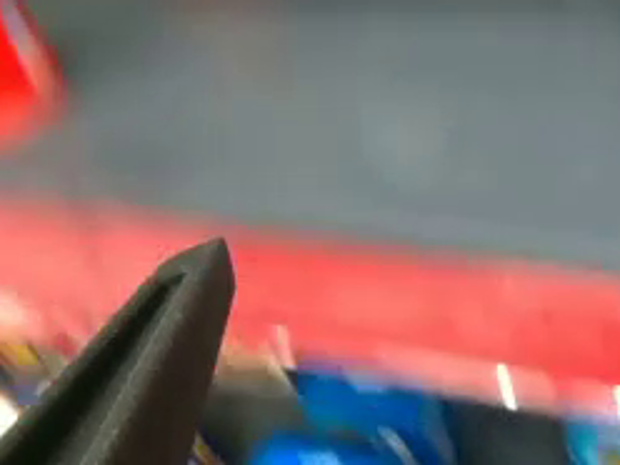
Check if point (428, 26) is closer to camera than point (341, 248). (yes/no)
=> no
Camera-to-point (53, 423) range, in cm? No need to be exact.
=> about 9 cm
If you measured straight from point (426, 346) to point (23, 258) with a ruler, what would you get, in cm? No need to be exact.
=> about 18 cm
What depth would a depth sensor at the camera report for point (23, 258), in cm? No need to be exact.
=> about 37 cm
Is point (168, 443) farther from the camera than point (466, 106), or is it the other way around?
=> point (466, 106)
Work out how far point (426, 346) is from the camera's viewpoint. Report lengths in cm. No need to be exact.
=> about 29 cm
